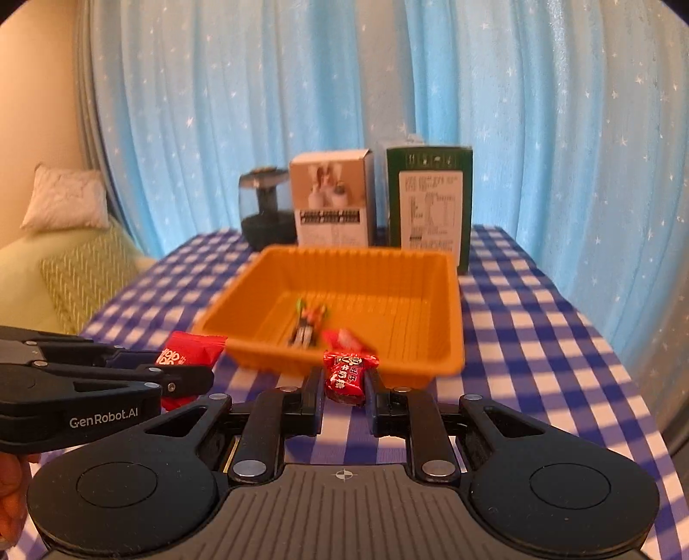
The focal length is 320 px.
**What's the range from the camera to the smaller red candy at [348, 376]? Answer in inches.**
5.3

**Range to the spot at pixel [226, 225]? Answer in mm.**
1087

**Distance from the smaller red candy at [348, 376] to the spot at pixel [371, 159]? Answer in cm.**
50.8

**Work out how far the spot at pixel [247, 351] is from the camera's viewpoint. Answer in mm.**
324

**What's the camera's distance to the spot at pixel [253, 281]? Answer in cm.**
42.7

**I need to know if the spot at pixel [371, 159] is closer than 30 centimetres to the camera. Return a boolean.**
false

